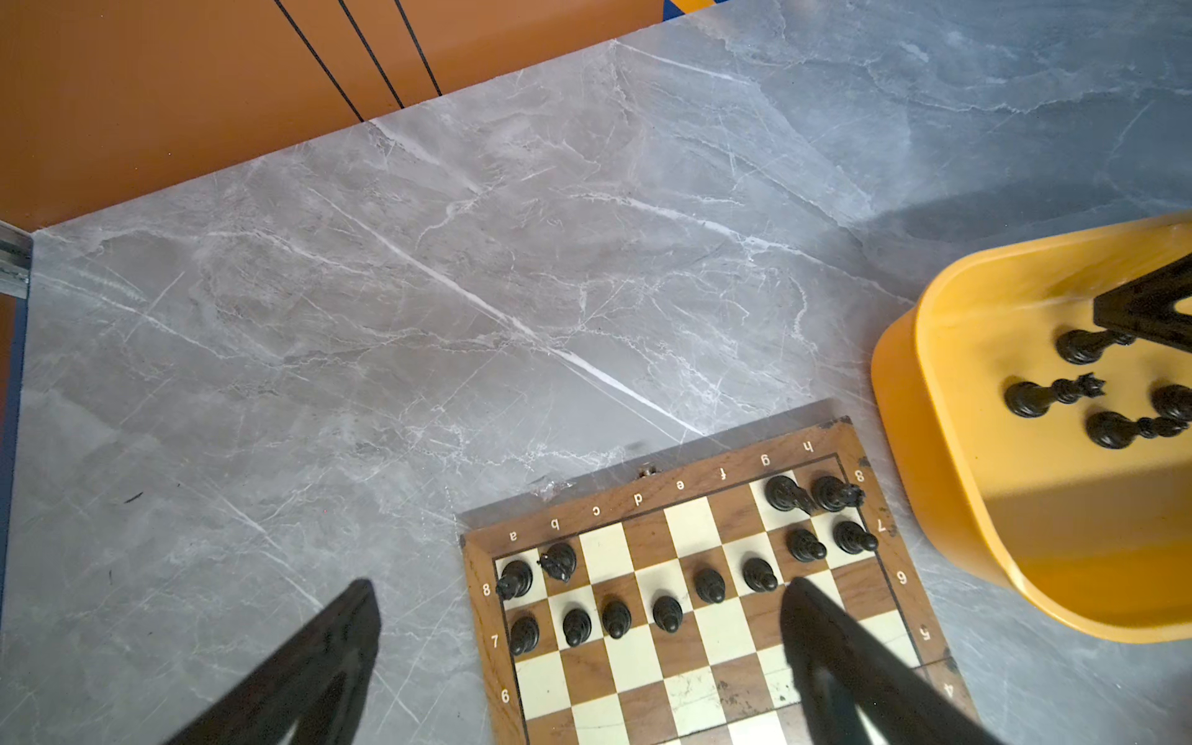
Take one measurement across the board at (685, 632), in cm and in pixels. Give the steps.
Physical size ≈ 23.9 cm
Edge pixels: (486, 691), (913, 566)
Apparent size = √((913 - 486)² + (691 - 566)²) = 445 px
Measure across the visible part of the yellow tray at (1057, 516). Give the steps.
Physical size ≈ 15.5 cm
Edge pixels: (1032, 241), (1032, 602)
Apparent size = 602 - 241 = 361 px
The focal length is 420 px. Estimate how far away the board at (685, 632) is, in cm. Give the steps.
Distance from the camera = focal length · physical size / apparent size = 420 · 23.9 / 445 = 22.6 cm
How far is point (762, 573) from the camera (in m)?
0.21
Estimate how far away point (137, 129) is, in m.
0.33
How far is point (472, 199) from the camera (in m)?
0.32
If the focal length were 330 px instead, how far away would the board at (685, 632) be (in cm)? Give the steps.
Distance from the camera = focal length · physical size / apparent size = 330 · 23.9 / 445 = 17.7 cm
